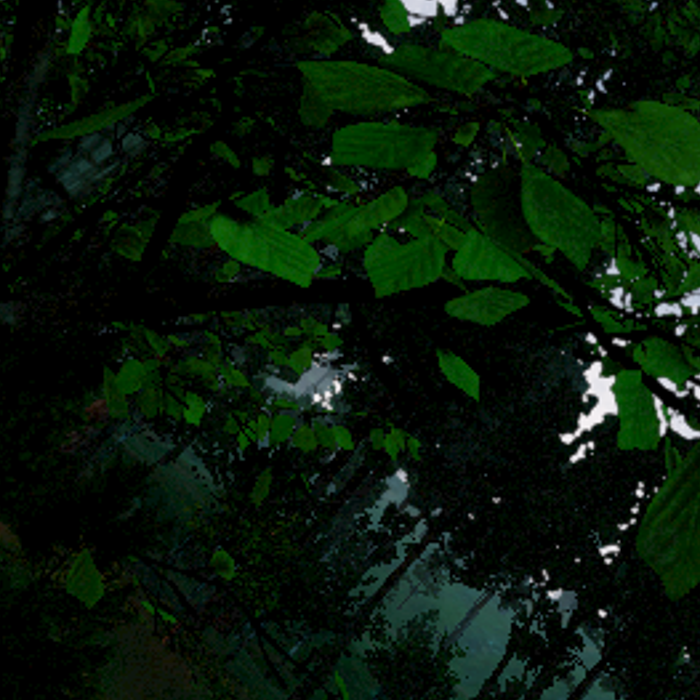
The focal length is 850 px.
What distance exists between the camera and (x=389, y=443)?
8109mm

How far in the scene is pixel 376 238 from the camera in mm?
2815

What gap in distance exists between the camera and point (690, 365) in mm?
3742

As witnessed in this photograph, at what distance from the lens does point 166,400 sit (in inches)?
267

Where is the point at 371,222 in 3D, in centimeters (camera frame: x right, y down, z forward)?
(6, -31, 197)

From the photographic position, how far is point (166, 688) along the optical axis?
2872 cm

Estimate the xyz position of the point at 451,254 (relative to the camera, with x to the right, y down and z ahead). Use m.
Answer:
(4.62, -4.40, 36.99)

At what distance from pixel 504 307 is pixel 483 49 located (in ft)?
4.19

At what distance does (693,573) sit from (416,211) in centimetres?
111

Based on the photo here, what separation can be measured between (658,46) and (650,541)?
6.06 metres

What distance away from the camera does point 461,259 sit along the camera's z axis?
177 centimetres

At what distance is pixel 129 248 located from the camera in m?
4.62

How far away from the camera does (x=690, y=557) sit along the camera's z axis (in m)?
2.08

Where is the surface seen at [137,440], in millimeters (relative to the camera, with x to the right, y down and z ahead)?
(-16025, 6420, 70501)

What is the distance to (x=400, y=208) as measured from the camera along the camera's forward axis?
6.53 feet
